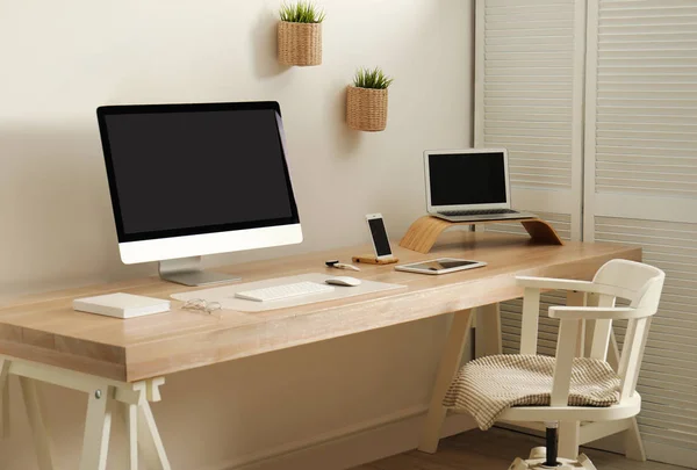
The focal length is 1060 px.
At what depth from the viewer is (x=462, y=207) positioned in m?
3.72

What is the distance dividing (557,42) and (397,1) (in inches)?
23.9

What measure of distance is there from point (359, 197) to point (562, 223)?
30.9 inches

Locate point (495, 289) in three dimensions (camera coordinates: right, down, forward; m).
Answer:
(0.43, 0.16, 3.13)

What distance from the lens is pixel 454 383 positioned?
2.85 metres

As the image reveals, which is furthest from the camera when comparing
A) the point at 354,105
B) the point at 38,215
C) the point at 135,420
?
the point at 354,105

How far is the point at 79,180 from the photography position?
292 cm

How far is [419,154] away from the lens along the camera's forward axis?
157 inches

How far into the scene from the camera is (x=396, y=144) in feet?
12.7

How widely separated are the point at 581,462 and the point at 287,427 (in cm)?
105

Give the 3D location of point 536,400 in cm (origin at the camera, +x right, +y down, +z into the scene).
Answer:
(47, 41, 265)

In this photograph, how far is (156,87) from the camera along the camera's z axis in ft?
10.1

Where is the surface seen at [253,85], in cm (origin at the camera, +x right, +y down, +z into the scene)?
(-30, -47, 334)

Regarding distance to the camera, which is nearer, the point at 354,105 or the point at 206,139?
the point at 206,139

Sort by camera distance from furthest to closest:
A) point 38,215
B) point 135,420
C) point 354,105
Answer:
1. point 354,105
2. point 38,215
3. point 135,420

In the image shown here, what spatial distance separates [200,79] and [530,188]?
4.75ft

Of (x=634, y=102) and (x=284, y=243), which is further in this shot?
(x=634, y=102)

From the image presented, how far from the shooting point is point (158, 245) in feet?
9.14

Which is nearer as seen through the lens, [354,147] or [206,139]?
[206,139]

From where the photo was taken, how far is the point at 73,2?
2852 millimetres

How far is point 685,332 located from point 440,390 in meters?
0.88

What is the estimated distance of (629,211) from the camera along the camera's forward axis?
148 inches

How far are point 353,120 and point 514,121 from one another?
77 cm
